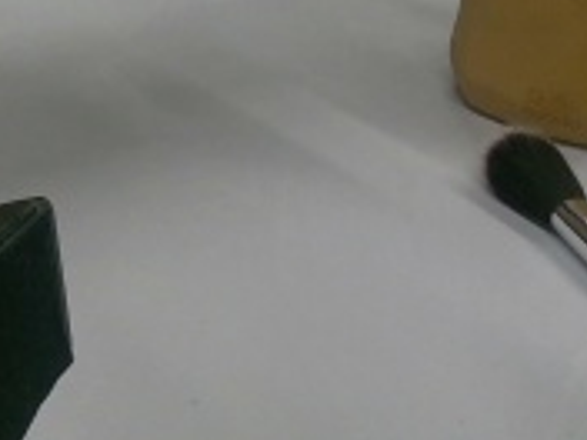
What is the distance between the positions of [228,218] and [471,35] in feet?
0.36

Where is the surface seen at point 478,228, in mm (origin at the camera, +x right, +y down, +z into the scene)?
(57, 3, 219)

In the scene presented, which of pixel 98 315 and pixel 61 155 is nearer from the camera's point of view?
pixel 98 315

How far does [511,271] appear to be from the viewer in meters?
0.20

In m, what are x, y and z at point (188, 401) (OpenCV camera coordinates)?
(-0.024, 0.043, 0.175)

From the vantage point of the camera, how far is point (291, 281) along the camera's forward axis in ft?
0.67

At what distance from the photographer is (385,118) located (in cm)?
27.0

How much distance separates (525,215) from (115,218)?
0.13 m

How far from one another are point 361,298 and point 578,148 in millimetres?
106

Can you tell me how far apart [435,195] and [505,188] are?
0.02 metres

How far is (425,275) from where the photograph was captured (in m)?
0.20

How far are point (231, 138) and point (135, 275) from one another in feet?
0.24

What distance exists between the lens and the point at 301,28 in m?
0.33

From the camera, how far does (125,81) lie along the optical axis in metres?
0.30

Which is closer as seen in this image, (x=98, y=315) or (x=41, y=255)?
(x=41, y=255)

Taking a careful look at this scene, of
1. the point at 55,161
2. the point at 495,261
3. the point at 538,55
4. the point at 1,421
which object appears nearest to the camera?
the point at 1,421

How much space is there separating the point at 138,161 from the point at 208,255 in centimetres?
5.7

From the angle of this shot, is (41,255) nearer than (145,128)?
Yes

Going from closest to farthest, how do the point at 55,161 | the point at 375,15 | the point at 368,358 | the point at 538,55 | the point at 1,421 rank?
the point at 1,421, the point at 368,358, the point at 538,55, the point at 55,161, the point at 375,15

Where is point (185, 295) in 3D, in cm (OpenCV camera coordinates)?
(-2.9, 2.1, 20.3)

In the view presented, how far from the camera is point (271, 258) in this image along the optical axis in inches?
8.39

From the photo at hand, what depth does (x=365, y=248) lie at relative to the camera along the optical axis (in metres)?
0.21

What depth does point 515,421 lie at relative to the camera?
0.541ft
